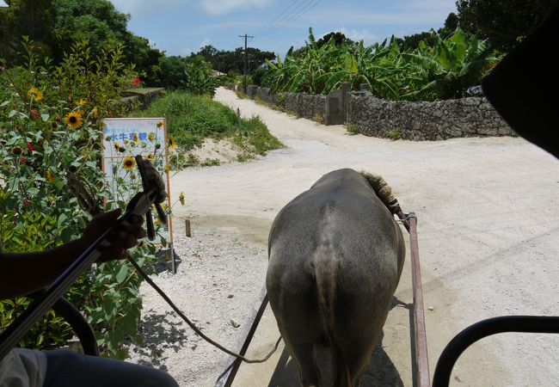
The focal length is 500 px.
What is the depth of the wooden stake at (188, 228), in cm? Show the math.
Edge pixels: (187, 218), (188, 237)
Real size: about 25.9 cm
Size in the image = sqrt((188 - 187)^2 + (237 - 218)^2) = 19 px
Distance from the camera = focal length * real size / size in the image = 500 * 25.9 / 19 = 681.6 cm
